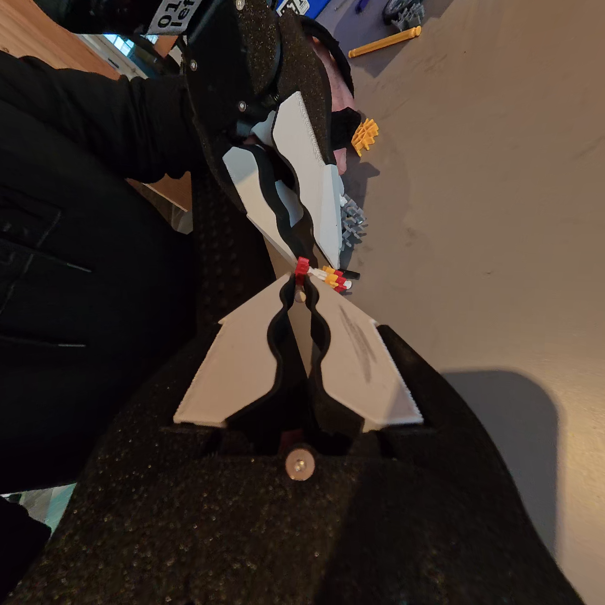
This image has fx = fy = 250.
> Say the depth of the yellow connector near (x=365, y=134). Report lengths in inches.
approx. 8.6 inches
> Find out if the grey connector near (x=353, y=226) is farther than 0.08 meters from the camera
yes
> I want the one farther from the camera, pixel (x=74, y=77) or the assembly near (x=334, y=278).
pixel (x=74, y=77)
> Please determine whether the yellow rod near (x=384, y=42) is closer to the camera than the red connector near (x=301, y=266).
no
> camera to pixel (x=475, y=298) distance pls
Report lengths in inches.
approx. 5.0 inches
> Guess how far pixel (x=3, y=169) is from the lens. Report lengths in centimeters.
approx. 21.7 centimeters
